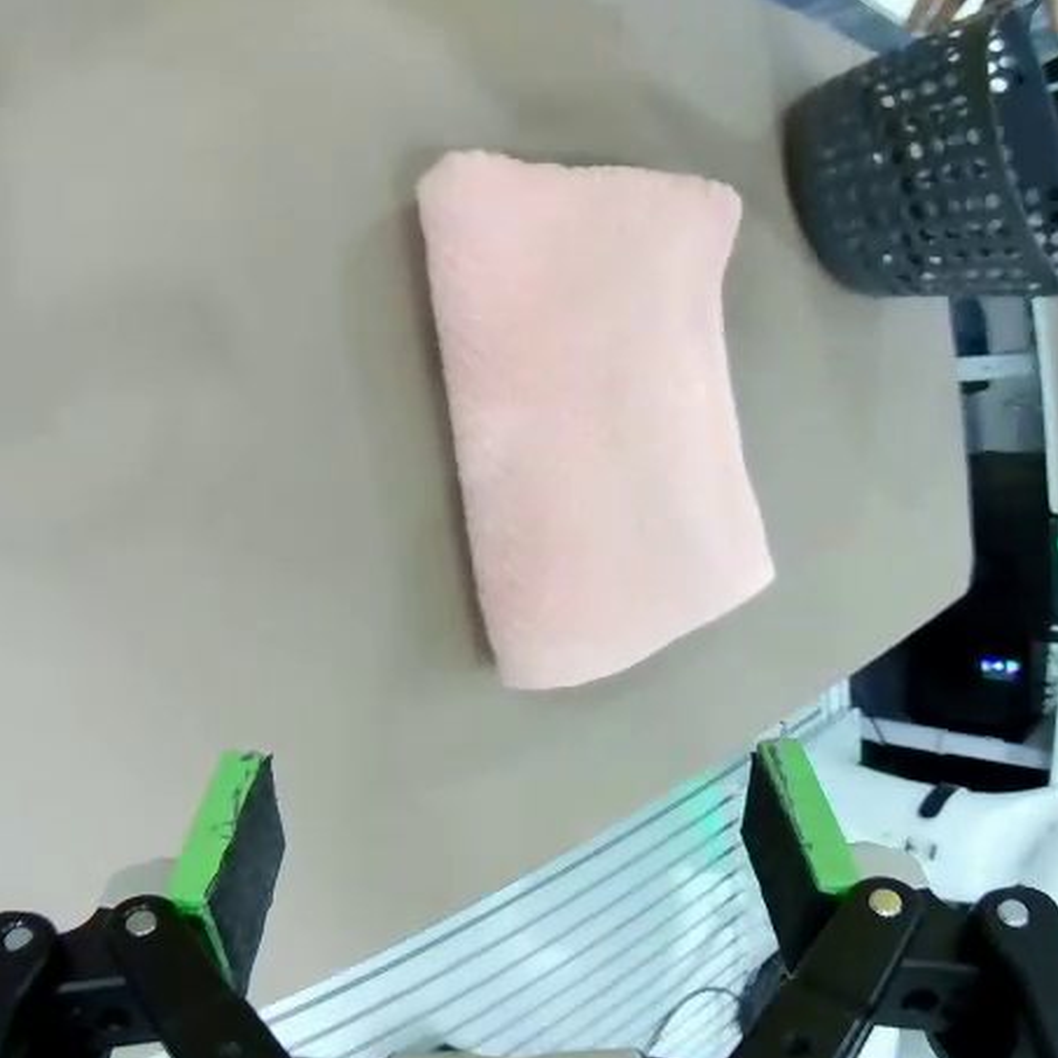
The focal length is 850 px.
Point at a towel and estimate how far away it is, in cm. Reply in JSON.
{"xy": [615, 519], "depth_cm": 41.2}
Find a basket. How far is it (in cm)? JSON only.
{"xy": [930, 166], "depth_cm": 50.7}
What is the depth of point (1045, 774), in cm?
175.8
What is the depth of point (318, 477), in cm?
37.9
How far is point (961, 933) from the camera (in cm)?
9.0
